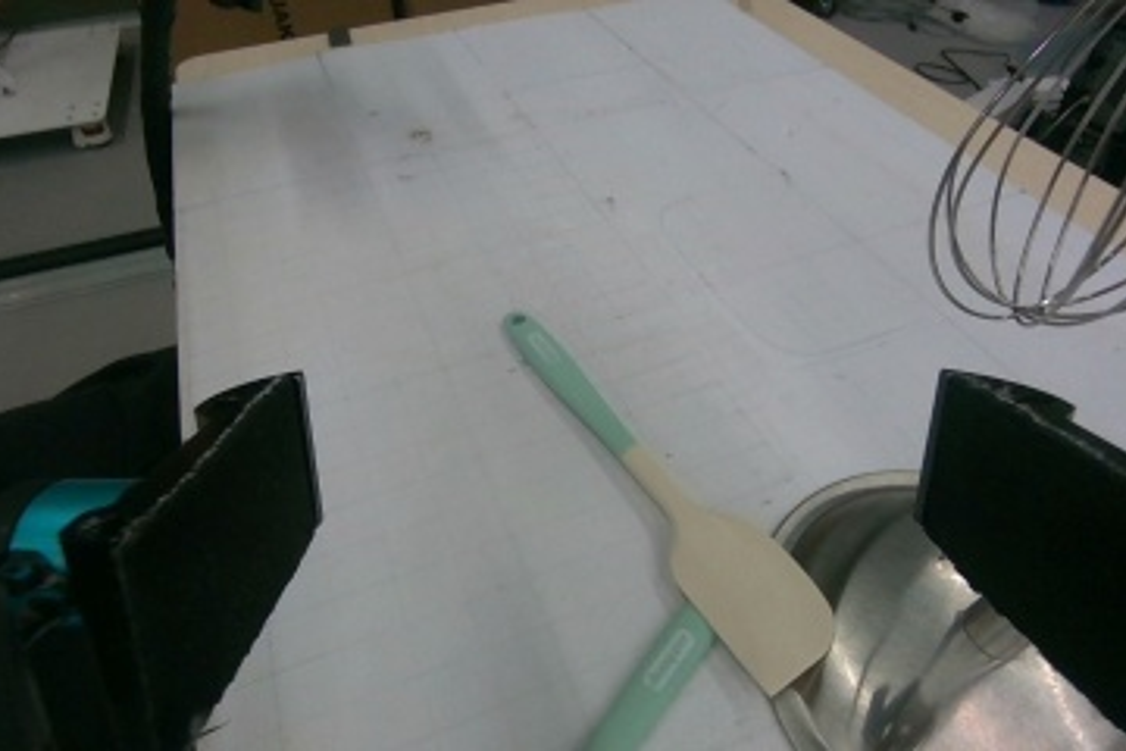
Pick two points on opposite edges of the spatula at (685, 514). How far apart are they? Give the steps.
True span ≈ 20.1 cm
Endpoints: (520, 315), (812, 666)
Apparent span = sqrt((812 - 520)^2 + (666 - 315)^2) = 457 px
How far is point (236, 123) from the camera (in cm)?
50.5
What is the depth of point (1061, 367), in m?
0.323
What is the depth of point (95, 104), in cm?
172.4
